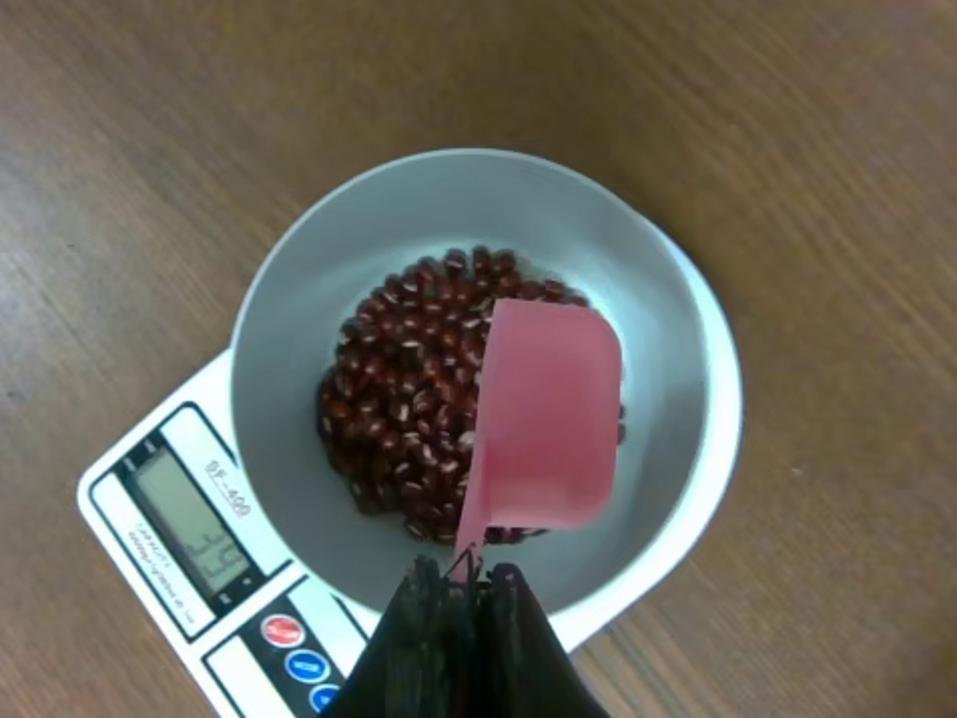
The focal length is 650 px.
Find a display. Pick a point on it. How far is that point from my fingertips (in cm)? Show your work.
Where the fingertips would meet: pixel (474, 595), depth ≈ 9.5 cm
Display: pixel (215, 560), depth ≈ 22.8 cm
Forward = object depth − fingertip depth = 22.8 − 9.5 = 13.3 cm
Right of the fingertips ≈ -9.1 cm
Down from the fingertips ≈ 3.7 cm
Distance = √(forward² + right² + down²) = √(13.3² + (-9.1)² + 3.7²) = 16.5 cm
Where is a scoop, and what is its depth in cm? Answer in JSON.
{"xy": [536, 343], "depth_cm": 12.4}
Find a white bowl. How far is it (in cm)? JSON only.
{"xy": [462, 197], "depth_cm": 18.3}
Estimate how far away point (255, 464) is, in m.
0.166
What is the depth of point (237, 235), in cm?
25.9
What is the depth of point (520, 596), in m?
0.078
